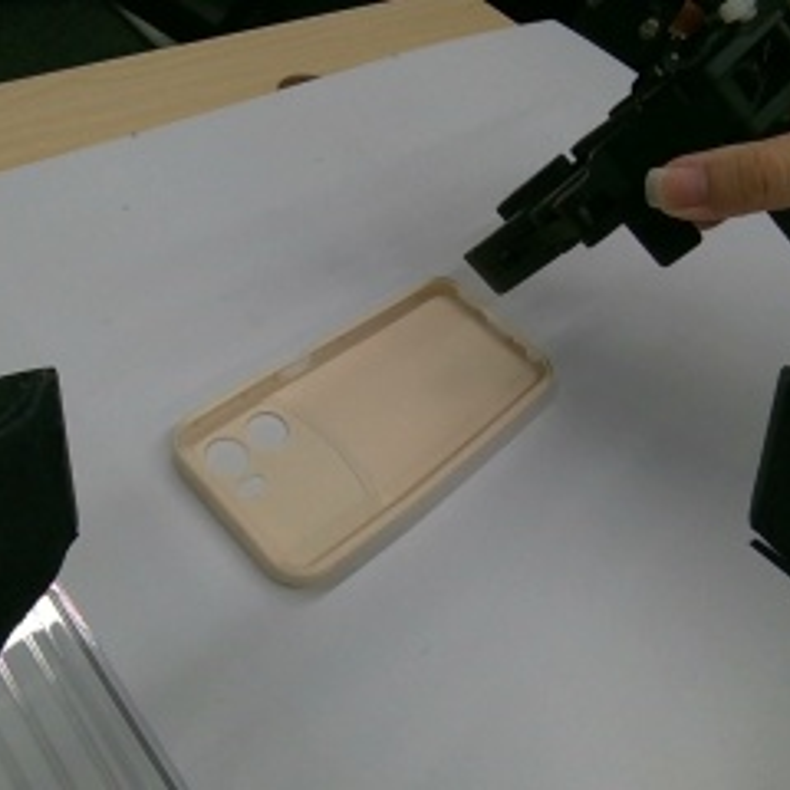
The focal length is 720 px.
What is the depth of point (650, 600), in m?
0.287
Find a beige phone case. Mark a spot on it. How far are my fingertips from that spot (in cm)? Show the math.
Where the fingertips would meet: pixel (431, 407), depth ≈ 11.2 cm
Beige phone case: pixel (324, 455), depth ≈ 29.2 cm
Ahead = object depth − fingertip depth = 29.2 − 11.2 = 18.0 cm
Right of the fingertips ≈ -2.8 cm
Down from the fingertips ≈ 2.3 cm
Straight-line distance = √(ahead² + right² + down²) = √(18.0² + (-2.8)² + 2.3²) = 18.4 cm
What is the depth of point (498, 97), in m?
0.497
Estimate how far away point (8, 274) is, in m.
0.312
